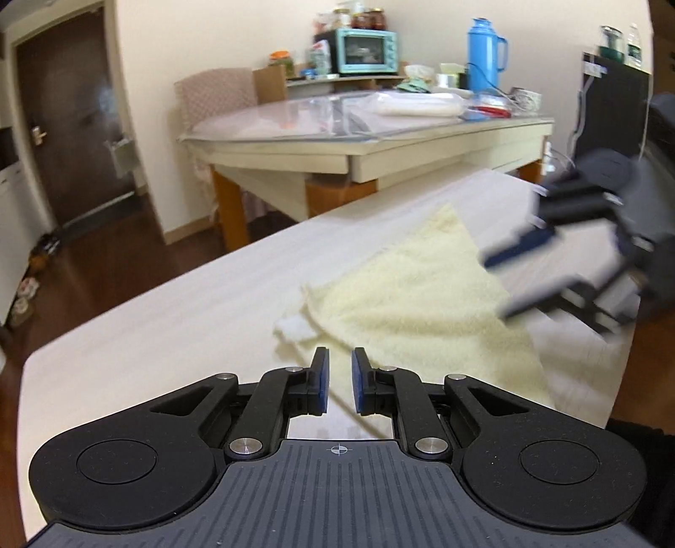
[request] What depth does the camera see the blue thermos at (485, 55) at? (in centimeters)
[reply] 83.2 cm.
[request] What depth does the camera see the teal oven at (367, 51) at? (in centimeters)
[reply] 148.5 cm.
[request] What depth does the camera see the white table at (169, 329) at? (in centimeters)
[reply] 24.9 cm.
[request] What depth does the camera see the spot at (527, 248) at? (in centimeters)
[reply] 14.5 cm.
